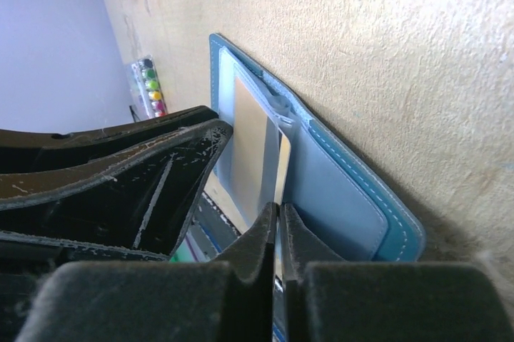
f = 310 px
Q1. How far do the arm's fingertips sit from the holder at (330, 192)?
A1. approx. 3.9cm

